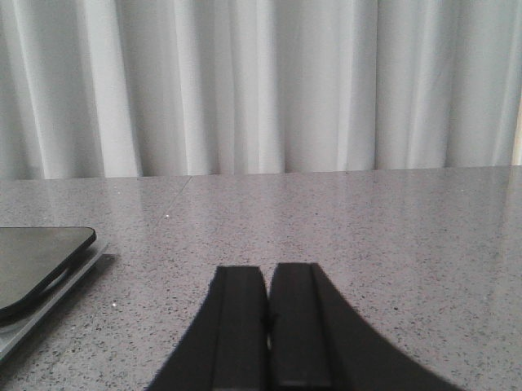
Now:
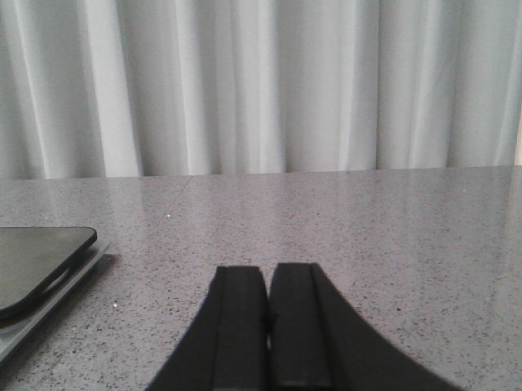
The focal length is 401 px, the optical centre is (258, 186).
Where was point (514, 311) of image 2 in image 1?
[510, 310]
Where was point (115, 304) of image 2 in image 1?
[114, 303]
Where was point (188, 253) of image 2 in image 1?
[187, 253]
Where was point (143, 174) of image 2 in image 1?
[143, 174]
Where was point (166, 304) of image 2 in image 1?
[165, 303]
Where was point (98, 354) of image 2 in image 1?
[97, 353]
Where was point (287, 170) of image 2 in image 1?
[286, 170]
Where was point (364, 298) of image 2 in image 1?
[362, 297]
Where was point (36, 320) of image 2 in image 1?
[35, 319]
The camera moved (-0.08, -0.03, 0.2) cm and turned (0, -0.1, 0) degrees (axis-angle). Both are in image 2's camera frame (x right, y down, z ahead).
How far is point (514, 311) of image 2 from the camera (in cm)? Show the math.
Match in image 1: (510, 310)
Lens distortion: small
Corrected for the turn = (510, 310) rotated by (0, 0.1, 0) degrees = (511, 310)
Parallax in x = 511 - 514 = -3 px, too small to triangulate
Depth by eye ~ 31.6 cm
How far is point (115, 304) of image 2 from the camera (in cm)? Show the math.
Match in image 1: (114, 303)
Lens distortion: small
Corrected for the turn = (114, 303) rotated by (0, 0.1, 0) degrees = (115, 303)
Parallax in y = 303 - 304 = -1 px, too small to triangulate
Depth by eye ~ 33.6 cm
